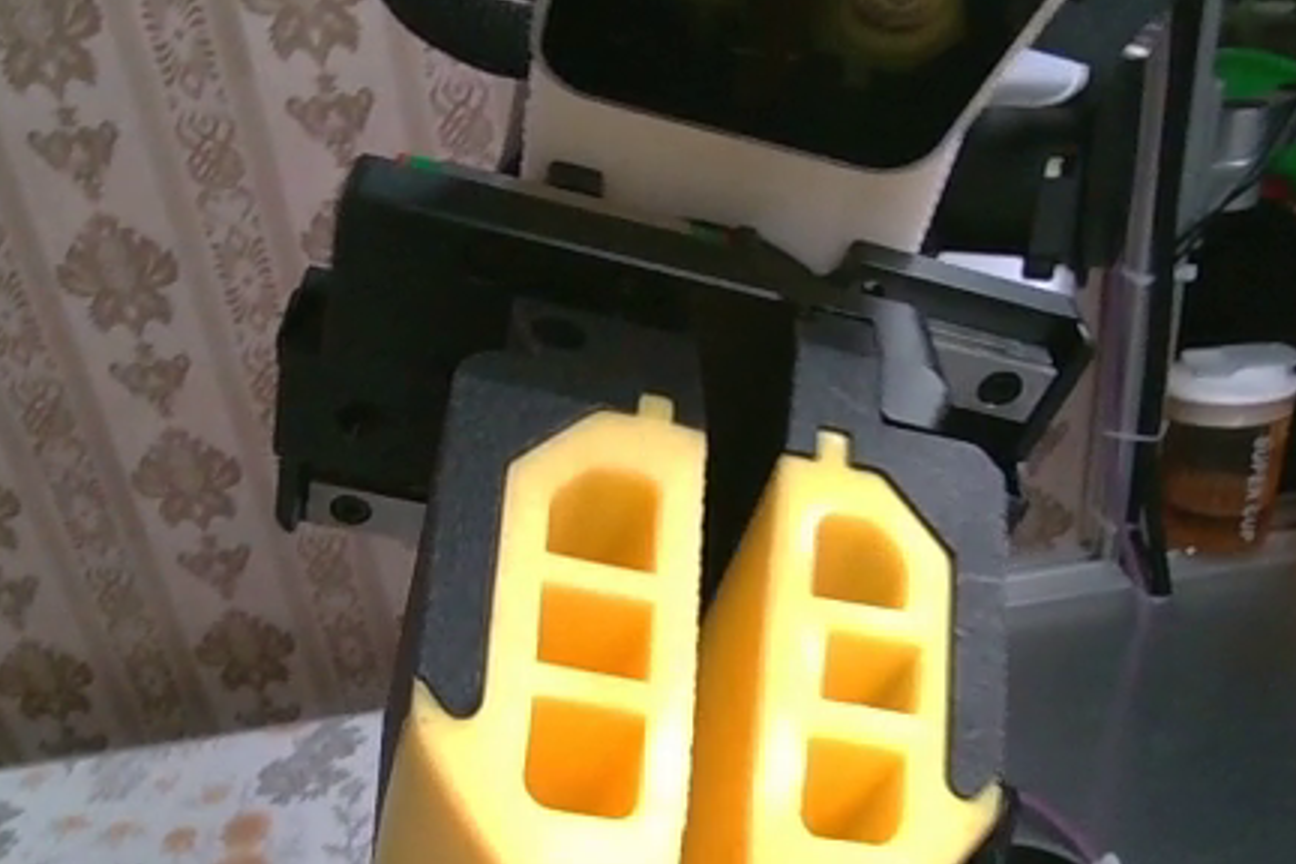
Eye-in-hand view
Operator: Suppose a toy car drives from the cup straight to the photo's right side. Does it have to cross the middle of the photo? Format: JSON
Robot: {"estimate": "no"}
Operator: If the cup were pushed a little toward the right edge of the frame, would it get farther from the centre? Format: JSON
Robot: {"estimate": "yes"}
